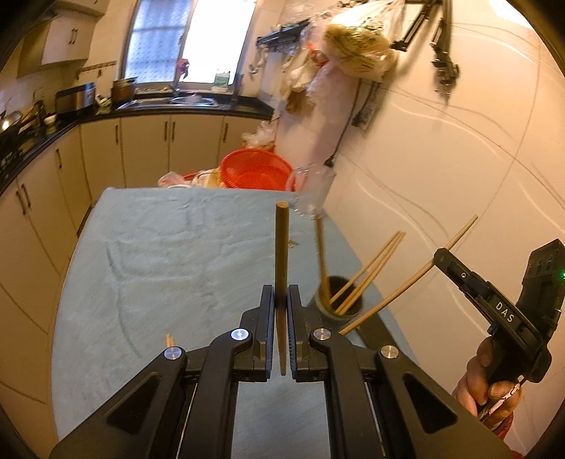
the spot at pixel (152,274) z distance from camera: 14.2 inches.
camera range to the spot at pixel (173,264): 15.4 inches.
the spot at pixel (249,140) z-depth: 50.2 inches.
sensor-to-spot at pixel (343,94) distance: 25.1 inches.
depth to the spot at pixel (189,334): 11.9 inches.
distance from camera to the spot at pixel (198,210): 21.0 inches.
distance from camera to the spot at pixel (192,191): 23.1 inches.
